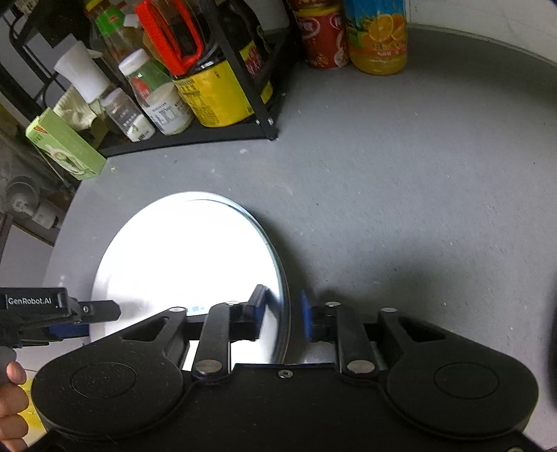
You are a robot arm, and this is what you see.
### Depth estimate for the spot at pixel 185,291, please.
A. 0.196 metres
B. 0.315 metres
A

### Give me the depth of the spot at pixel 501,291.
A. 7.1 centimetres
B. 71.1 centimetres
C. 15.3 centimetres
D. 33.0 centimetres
C

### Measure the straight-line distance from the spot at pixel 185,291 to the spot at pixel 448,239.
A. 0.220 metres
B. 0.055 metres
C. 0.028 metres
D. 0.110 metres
A

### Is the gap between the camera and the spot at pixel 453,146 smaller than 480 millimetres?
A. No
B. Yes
B

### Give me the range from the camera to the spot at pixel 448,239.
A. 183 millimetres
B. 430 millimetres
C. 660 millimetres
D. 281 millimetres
A

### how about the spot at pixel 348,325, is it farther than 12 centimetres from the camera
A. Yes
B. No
B

